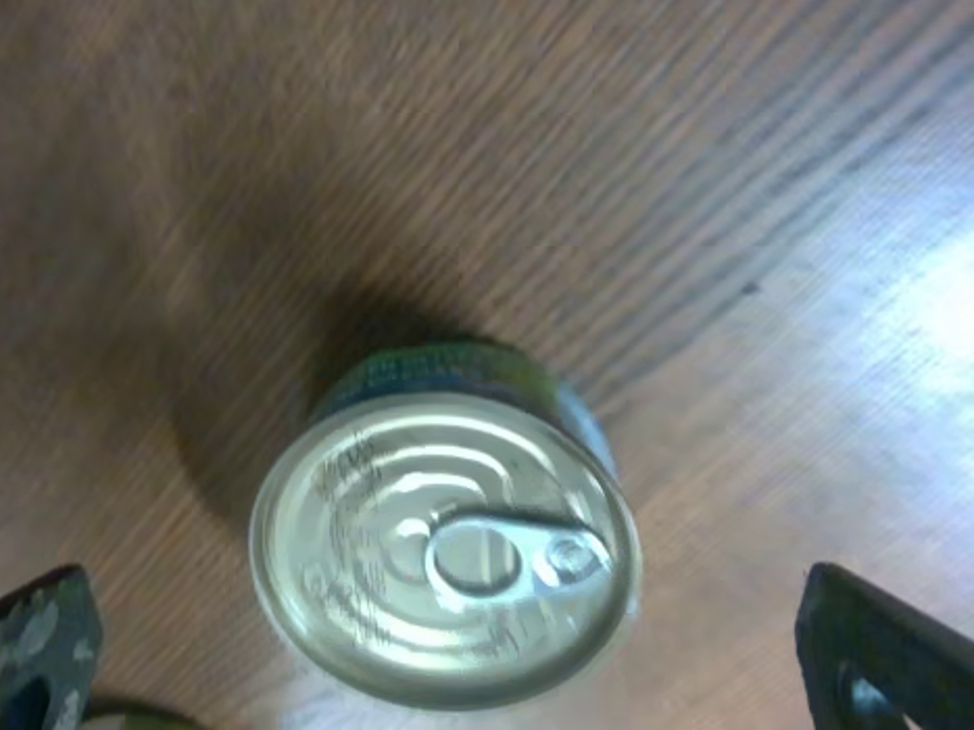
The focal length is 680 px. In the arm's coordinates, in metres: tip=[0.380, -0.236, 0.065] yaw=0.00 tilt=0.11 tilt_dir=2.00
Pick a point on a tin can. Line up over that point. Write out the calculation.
Tin can: at (447, 543)
Spot straight below the gripper: (461, 478)
Gap right in the image ≈ -0.003 m
Gap up in the image ≈ -0.015 m
Image right, in the arm's axes = (cos(yaw), sin(yaw)) = (cos(0.00), sin(0.00)) = (1.000, 0.000)
Image up, in the arm's axes = (-sin(yaw), cos(yaw)) = (0.000, 1.000)
Move = gap right * image right + gap up * image up = -0.003 * (1.000, 0.000) + (-0.015) * (0.000, 1.000) = (-0.003, -0.015) m
New position = tip + move = (0.380, -0.236) + (-0.003, -0.015) = (0.377, -0.251) m
Distance to move = sqrt((-0.003)^2 + (-0.015)^2) = 0.015 m
Lined up before the move (within 0.02 m)? 0.015 < 0.02, so yes
